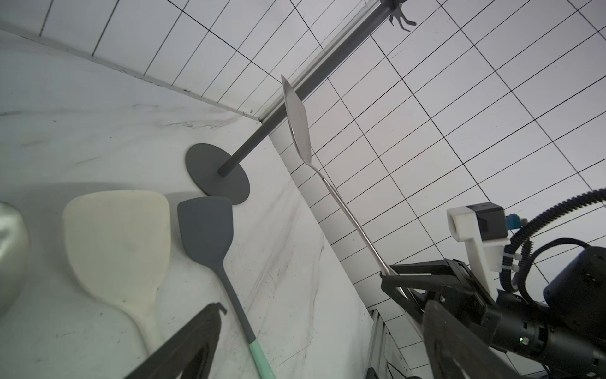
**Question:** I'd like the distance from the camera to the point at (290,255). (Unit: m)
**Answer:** Around 0.484 m.

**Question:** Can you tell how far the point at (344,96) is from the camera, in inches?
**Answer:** Close to 26.6 in.

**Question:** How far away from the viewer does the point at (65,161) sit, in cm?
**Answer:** Close to 24.1 cm.

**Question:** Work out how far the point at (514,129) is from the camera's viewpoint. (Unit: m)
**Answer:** About 0.516 m.

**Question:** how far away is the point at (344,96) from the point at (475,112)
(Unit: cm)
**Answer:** I'd say 35.5 cm.

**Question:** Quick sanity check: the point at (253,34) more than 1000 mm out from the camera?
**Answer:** Nope

